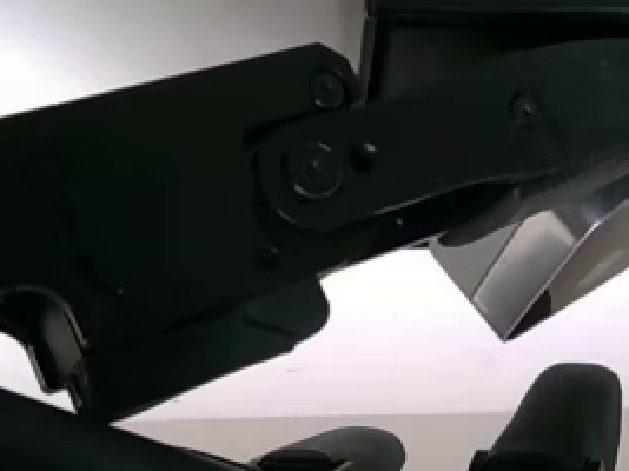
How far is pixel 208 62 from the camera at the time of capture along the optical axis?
0.657 ft

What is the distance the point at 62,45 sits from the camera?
19.4 centimetres

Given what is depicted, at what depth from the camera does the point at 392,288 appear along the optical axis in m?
0.386

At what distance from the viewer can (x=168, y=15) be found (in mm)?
184

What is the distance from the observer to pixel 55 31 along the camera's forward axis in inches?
7.46

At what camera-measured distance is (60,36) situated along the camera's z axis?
0.190 meters

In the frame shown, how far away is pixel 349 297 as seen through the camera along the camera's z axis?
0.407 m
